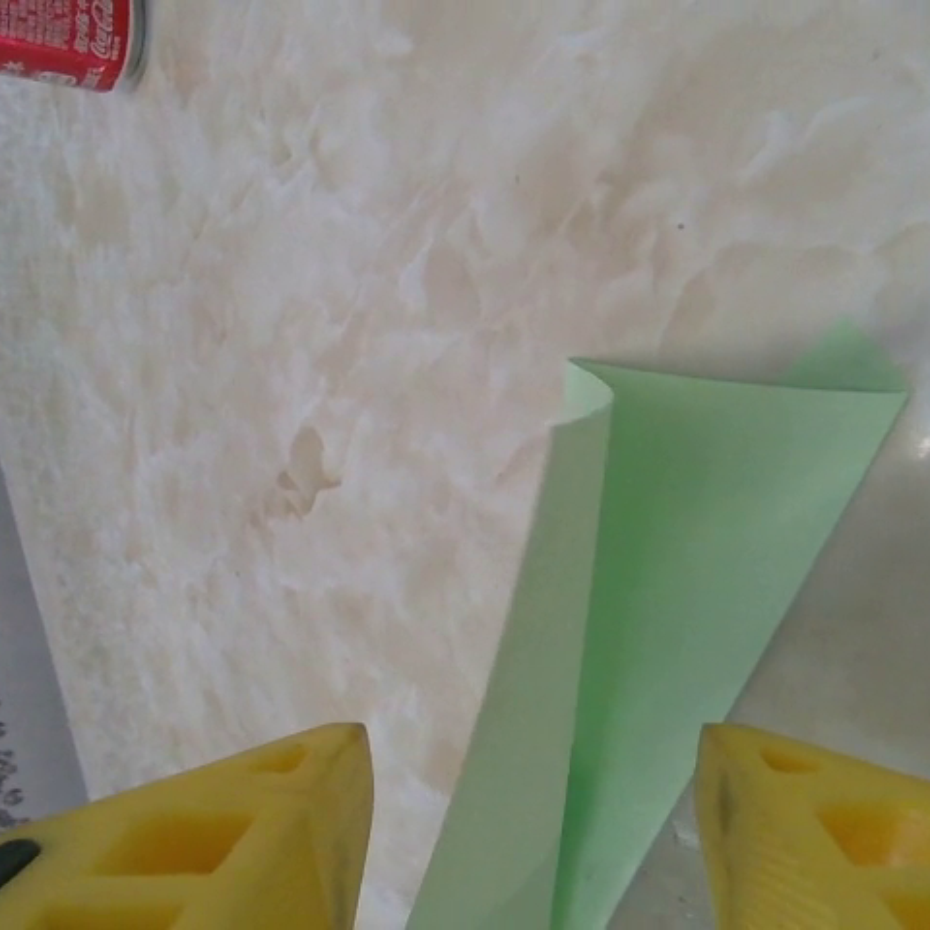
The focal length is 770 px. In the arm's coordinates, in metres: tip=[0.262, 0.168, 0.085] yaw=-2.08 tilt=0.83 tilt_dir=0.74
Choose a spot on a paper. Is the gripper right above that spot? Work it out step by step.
Paper: at (694, 495)
Going straight down, the gripper lands at: (821, 598)
Error right in the image ≈ -0.028 m
Error up in the image ≈ 0.016 m
Image right, in the arm's axes = (cos(yaw), sin(yaw)) = (cos(-2.08), sin(-2.08)) = (-0.487, -0.873)
Image up, in the arm's axes = (-sin(yaw), cos(yaw)) = (0.873, -0.487)
Move = error right · image right + error up · image up = -0.028 · (-0.487, -0.873) + 0.016 · (0.873, -0.487) = (0.028, 0.017) m
Goal = tip + move = (0.262, 0.168) + (0.028, 0.017) = (0.290, 0.185) m
Distance to move = √(0.028² + 0.017²) = 0.033 m
Lined up (within 0.02 m)? 0.033 ≥ 0.02, so no
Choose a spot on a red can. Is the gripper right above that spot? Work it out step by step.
Red can: at (74, 43)
Going straight down, the gripper lands at: (821, 598)
Error right in the image ≈ -0.303 m
Error up in the image ≈ 0.159 m
Image right, in the arm's axes = (cos(yaw), sin(yaw)) = (cos(-2.08), sin(-2.08)) = (-0.487, -0.873)
Image up, in the arm's axes = (-sin(yaw), cos(yaw)) = (0.873, -0.487)
Move = error right · image right + error up · image up = -0.303 · (-0.487, -0.873) + 0.159 · (0.873, -0.487) = (0.286, 0.187) m
Goal = tip + move = (0.262, 0.168) + (0.286, 0.187) = (0.548, 0.355) m
Distance to move = √(0.286² + 0.187²) = 0.342 m
Lined up (within 0.02 m)? 0.342 ≥ 0.02, so no
